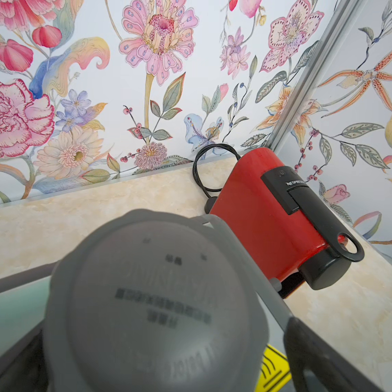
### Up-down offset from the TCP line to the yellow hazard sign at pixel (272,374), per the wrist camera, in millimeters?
Looks like 24 millimeters down.

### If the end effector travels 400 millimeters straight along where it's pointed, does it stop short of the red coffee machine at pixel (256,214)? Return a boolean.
False

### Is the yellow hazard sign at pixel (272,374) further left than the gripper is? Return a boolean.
False

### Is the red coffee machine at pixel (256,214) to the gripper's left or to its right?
Right, no doubt.

